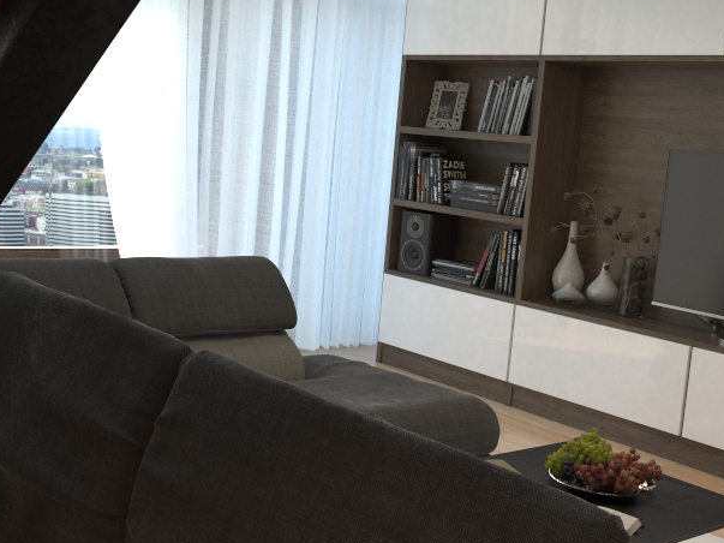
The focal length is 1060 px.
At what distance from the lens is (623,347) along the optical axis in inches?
182

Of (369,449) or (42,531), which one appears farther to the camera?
(42,531)

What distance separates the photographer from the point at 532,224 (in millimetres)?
5081

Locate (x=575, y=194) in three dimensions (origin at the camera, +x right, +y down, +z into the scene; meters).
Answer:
(1.06, -0.38, 5.23)

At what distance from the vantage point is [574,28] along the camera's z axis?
4800mm

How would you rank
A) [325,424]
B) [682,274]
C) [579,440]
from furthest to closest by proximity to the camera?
[682,274]
[579,440]
[325,424]

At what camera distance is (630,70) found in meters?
4.96

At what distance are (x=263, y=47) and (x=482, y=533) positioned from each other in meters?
4.96

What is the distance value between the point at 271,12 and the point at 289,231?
1162 mm

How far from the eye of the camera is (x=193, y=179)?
538cm

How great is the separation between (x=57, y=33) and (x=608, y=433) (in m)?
4.00

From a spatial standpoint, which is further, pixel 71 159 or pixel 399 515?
pixel 71 159

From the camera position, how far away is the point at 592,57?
475 cm

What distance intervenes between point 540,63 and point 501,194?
0.67m

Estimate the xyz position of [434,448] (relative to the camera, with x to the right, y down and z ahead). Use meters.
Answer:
(0.06, 0.16, 0.93)

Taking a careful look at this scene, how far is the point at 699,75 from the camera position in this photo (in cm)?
467

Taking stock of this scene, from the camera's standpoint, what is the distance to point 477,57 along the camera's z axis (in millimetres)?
5311

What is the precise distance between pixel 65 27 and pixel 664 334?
3.76 m

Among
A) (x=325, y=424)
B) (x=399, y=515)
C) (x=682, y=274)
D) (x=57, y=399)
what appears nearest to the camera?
(x=399, y=515)

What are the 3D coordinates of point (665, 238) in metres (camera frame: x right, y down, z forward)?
(1.35, -0.15, 4.67)

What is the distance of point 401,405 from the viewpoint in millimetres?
3375

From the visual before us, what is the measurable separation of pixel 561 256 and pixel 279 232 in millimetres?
1529

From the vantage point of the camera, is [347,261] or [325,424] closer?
[325,424]
